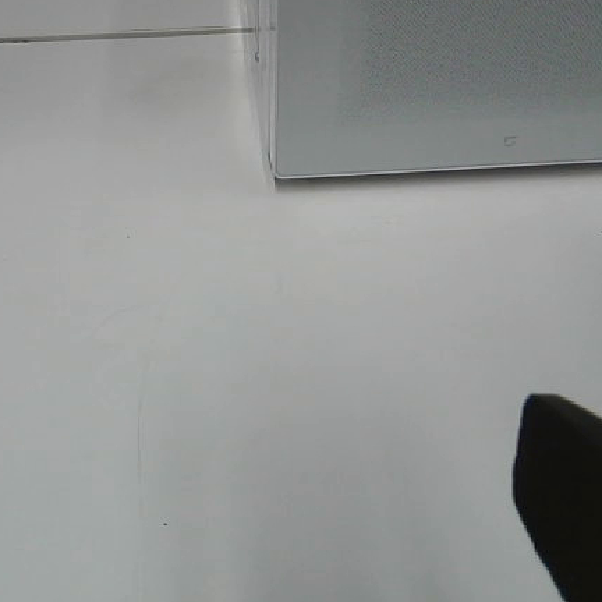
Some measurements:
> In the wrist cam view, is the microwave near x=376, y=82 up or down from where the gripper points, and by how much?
up 4.2 centimetres
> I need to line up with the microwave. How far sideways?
right 9.6 centimetres
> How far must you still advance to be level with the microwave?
about 39.5 centimetres
